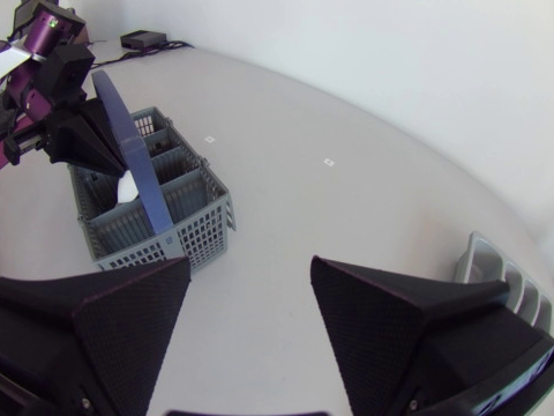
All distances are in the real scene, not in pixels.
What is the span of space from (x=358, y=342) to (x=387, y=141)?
58.0 centimetres

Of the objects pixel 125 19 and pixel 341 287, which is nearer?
pixel 341 287

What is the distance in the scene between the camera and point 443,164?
54.8 cm

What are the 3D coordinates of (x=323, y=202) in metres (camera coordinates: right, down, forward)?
(0.076, -0.008, 0.422)

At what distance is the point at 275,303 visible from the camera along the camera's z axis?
31.0cm

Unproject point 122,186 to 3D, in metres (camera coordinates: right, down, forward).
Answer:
(-0.153, -0.020, 0.229)

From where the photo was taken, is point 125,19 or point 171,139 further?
point 125,19

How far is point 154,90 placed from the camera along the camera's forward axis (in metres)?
0.612

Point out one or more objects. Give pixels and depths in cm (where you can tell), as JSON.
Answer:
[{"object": "organizer", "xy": [495, 272]}, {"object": "basket", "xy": [185, 225], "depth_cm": 23.3}]

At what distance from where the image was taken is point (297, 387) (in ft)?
0.806

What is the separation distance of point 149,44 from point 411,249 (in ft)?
3.626

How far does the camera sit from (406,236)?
398 mm

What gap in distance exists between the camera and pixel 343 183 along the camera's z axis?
0.457 m

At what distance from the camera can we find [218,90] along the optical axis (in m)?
0.625

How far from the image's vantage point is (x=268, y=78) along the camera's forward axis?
70.7cm

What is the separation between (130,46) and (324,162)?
1.006m

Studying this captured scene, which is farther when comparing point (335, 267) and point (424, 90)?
point (424, 90)

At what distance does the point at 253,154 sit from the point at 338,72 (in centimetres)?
37.5
